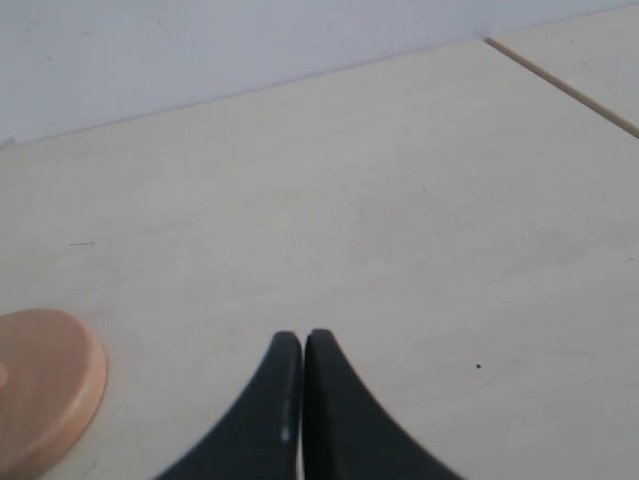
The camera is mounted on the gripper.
In the real scene, the counter at pixel (394, 205) and the holder at pixel (25, 390) are separated by 28.4cm, point to point.
In the real scene, point (456, 88) and point (140, 394) are separated by 44.5cm, point to point.
In the real scene, point (129, 32) and point (330, 131) are separated by 24.8cm, point to point.
In the real scene, point (214, 374) and point (622, 304) are separated by 24.5cm, point to point.
From the viewpoint, the counter at pixel (394, 205) is farther than point (214, 374) by approximately 10.8cm.
The depth of the holder at pixel (25, 390) is 30.8cm.
Measured from the camera, point (129, 32) is 57.9cm away.
In this image, the depth of point (140, 394) is roughly 32.2cm.
